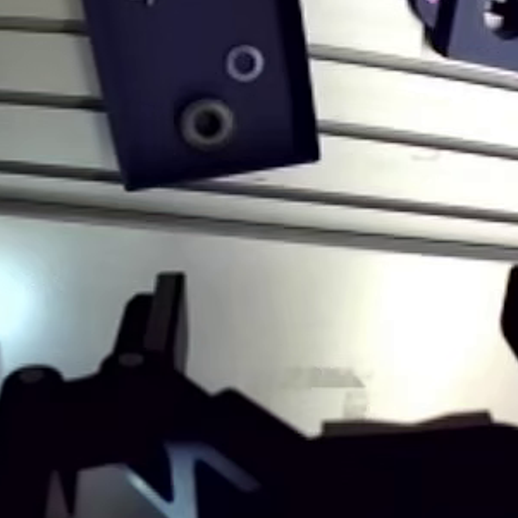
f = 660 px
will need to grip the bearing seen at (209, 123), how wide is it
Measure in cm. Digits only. 3.6
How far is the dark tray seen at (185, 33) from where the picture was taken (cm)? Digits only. 40.0
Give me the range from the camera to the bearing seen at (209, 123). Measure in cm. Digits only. 42.2
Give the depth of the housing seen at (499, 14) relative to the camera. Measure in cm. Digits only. 40.4
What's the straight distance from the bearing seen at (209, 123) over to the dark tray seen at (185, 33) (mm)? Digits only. 60
